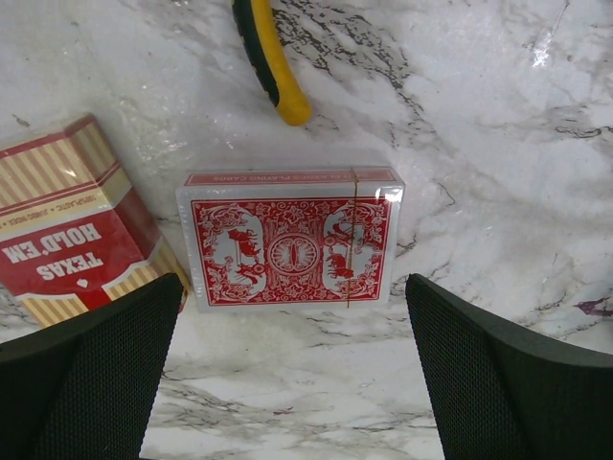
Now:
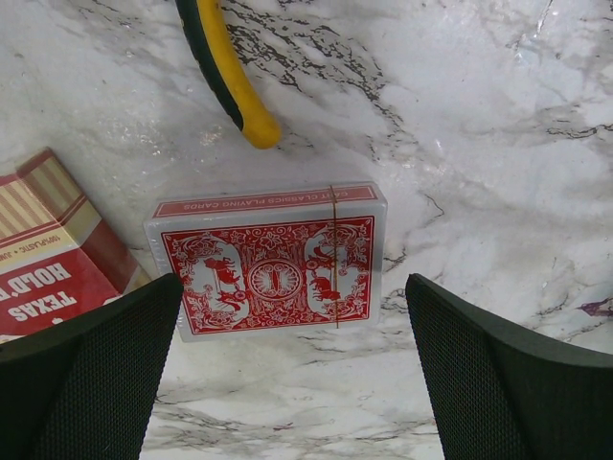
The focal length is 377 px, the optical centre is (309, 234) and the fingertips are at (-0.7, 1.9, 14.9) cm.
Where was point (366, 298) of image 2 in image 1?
[377, 278]
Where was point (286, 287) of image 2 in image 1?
[304, 263]
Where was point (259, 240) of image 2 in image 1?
[282, 213]
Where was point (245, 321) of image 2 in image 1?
[261, 295]
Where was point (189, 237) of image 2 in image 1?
[217, 206]
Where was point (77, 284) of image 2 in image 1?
[106, 246]
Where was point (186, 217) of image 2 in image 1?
[215, 186]
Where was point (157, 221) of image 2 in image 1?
[188, 189]
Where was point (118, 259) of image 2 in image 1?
[145, 225]
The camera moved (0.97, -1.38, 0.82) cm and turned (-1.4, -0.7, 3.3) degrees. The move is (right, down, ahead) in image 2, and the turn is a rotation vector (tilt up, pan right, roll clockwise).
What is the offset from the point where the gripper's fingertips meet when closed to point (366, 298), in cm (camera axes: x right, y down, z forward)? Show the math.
Match in image 1: (377, 278)
Lens distortion: small
Corrected for the turn = (377, 278) rotated by (1.4, 0.7, -3.3) degrees = (384, 265)
Shift in y = 265 − 298 = -33 px
Pixels from centre = 265 − 234 = 31 px
Depth = (focal length × move down − pixels from centre × move ahead) ÷ shift = (377 × (-1.38) − 31 × 0.82) ÷ (-33) = (-520.26 − 25.42) ÷ (-33) = -545.68 ÷ (-33) = 16.5 cm
Right of the camera = (x − centre x) × depth ÷ focal length = (366 − 309) × 16.5 ÷ 377 = 2.5 cm
Down from the camera = (y − centre y) × depth ÷ focal length = (298 − 234) × 16.5 ÷ 377 = 2.8 cm
From the fingertips = (right, down, depth) − fingertips = (2.5, 2.8, 16.5) − (-0.7, 1.9, 14.9) = (3.2, 0.9, 1.6) cm
Would closing now pinch that exact spot? no
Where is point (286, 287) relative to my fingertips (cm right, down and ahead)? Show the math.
Match in image 1: (304, 263)
Lens distortion: small
Corrected for the turn = (304, 263) rotated by (1.4, 0.7, -3.3) degrees = (310, 254)
Shift in y = 254 − 287 = -33 px
Pixels from centre = 254 − 234 = 20 px
Depth = (focal length × move down − pixels from centre × move ahead) ÷ shift = (377 × (-1.38) − 20 × 0.82) ÷ (-33) = (-520.26 − 16.4) ÷ (-33) = -536.66 ÷ (-33) = 16.3 cm
Right of the camera = (x − centre x) × depth ÷ focal length = (286 − 309) × 16.3 ÷ 377 = -1.0 cm
Down from the camera = (y − centre y) × depth ÷ focal length = (287 − 234) × 16.3 ÷ 377 = 2.3 cm
From the fingertips = (right, down, depth) − fingertips = (-1.0, 2.3, 16.3) − (-0.7, 1.9, 14.9) = (-0.3, 0.4, 1.4) cm
Would closing now pinch that exact spot? maybe
